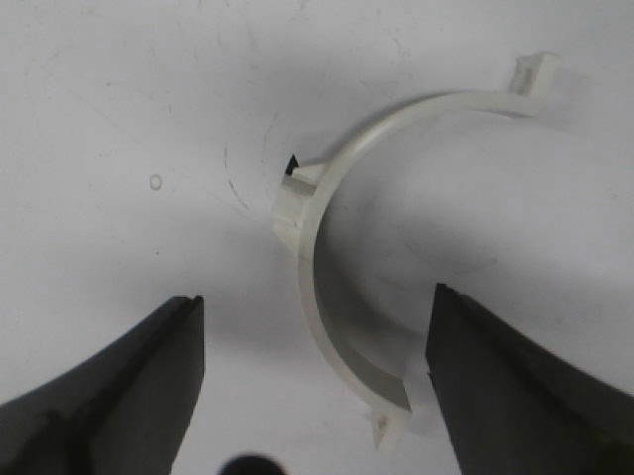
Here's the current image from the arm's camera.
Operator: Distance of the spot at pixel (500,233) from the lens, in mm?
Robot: 188 mm
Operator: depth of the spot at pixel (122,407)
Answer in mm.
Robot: 77 mm
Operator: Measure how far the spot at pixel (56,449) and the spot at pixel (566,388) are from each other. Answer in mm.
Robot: 73 mm
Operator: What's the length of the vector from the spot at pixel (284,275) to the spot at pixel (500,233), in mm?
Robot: 85 mm
